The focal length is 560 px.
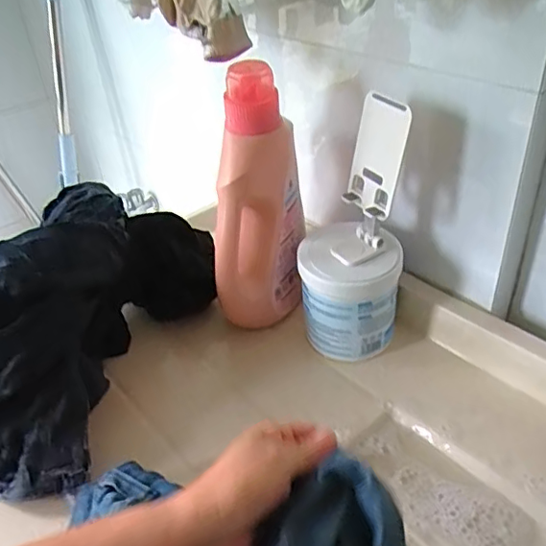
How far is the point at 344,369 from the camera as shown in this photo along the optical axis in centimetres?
64.7

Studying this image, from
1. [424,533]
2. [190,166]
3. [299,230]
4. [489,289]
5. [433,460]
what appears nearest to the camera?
[424,533]

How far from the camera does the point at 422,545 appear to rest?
0.49 metres

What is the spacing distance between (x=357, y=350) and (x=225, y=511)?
326 mm

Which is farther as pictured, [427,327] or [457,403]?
[427,327]

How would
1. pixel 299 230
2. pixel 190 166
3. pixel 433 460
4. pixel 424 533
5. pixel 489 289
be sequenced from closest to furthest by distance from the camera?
1. pixel 424 533
2. pixel 433 460
3. pixel 489 289
4. pixel 299 230
5. pixel 190 166

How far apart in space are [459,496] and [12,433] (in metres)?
0.43

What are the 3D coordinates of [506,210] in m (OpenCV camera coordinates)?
(0.233, -0.062, 0.560)

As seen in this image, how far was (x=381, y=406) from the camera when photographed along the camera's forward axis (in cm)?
60.3

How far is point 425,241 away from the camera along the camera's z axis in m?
0.65

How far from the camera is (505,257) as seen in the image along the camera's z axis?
0.59 m

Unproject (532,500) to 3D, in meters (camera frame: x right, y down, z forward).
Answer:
(0.235, 0.206, 0.508)

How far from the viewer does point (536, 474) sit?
0.53m

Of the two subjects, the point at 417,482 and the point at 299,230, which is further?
the point at 299,230

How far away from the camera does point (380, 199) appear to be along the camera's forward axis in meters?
0.57

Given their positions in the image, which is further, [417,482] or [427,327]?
[427,327]

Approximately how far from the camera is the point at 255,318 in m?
0.69

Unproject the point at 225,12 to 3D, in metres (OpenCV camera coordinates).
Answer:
(-0.048, -0.261, 0.563)

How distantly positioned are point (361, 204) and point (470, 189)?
0.371 ft

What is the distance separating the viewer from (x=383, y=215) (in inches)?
22.51

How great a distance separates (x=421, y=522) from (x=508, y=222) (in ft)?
0.99

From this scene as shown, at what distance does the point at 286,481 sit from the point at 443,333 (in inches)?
13.48

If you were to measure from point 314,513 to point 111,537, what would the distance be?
0.12 m
